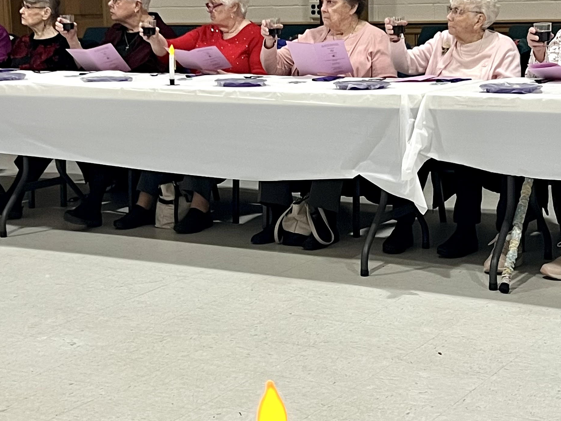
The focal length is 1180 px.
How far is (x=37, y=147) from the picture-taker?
4.38m

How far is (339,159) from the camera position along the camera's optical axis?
12.3ft

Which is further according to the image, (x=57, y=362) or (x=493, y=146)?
(x=493, y=146)

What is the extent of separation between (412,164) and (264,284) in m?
0.61

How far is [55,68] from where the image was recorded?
17.1 feet

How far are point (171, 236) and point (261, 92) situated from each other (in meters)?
0.93

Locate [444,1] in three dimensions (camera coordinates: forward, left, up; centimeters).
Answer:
(673, -93, 118)

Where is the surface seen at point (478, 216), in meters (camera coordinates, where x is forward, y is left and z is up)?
(4.17, -0.70, -0.02)

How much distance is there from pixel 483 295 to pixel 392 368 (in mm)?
771

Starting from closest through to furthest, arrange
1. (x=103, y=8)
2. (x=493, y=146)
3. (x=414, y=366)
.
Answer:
(x=414, y=366)
(x=493, y=146)
(x=103, y=8)

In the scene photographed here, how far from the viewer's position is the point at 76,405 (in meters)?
2.67

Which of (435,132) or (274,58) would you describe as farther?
(274,58)

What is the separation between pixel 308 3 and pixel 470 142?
12.1 ft

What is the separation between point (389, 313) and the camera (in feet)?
11.1

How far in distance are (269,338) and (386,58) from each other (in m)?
1.67

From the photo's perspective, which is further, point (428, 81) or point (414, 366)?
point (428, 81)

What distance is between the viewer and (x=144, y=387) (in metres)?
2.79

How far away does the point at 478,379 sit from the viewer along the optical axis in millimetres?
2806

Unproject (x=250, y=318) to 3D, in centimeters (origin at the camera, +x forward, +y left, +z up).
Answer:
(338, 9, -31)

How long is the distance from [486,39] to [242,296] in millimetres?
1448

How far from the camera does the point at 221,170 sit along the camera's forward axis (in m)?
3.98

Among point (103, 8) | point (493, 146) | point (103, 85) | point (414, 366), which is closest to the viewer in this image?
point (414, 366)

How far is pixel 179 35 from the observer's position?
23.1 ft
